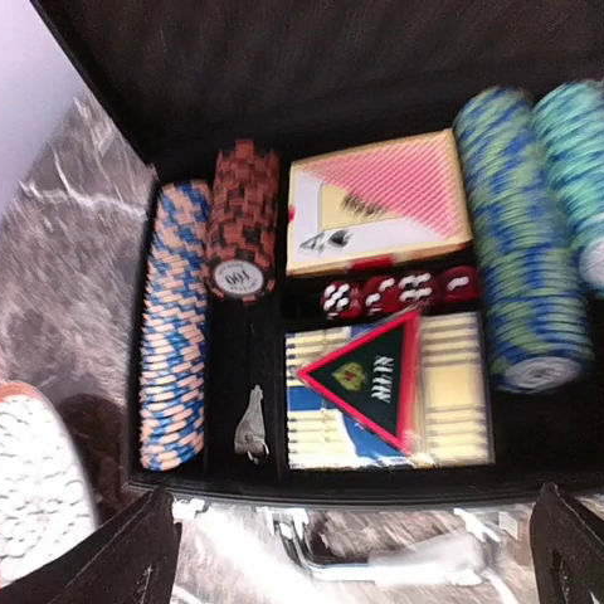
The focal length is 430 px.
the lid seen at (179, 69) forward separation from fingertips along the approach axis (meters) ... 0.19
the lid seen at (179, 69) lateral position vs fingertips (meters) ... 0.10 left
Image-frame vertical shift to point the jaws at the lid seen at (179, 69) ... up
